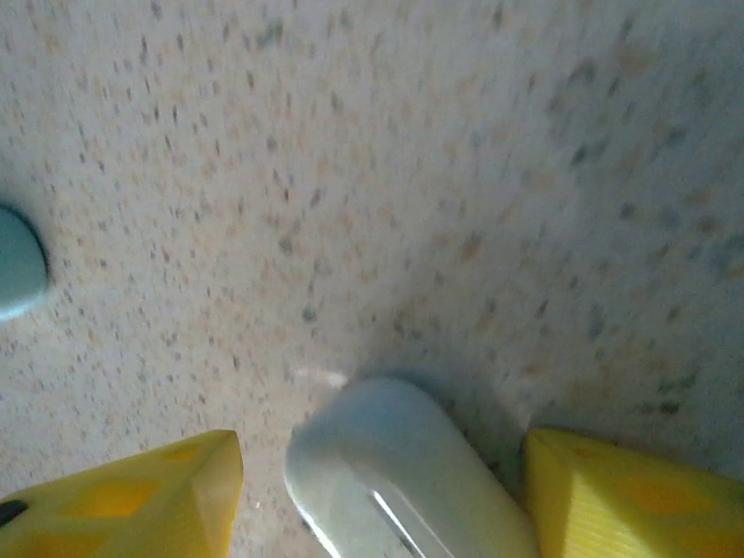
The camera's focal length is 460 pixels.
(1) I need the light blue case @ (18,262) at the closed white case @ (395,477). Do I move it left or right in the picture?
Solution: right
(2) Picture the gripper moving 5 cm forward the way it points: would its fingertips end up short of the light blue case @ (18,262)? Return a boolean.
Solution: true
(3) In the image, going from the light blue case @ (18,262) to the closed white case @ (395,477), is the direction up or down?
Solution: down
